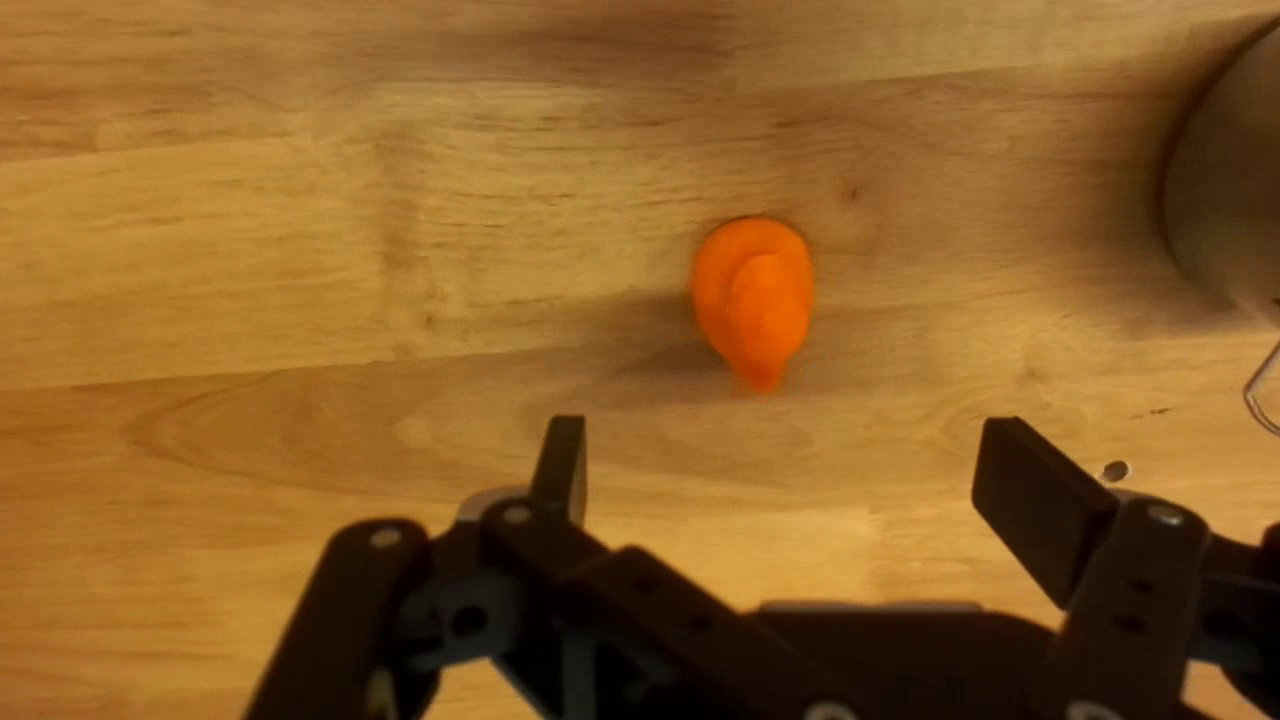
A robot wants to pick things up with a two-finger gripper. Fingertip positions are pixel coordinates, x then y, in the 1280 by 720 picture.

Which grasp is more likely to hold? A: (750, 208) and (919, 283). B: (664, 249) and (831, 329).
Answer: B

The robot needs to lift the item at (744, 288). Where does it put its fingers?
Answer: [[659, 265], [829, 329]]

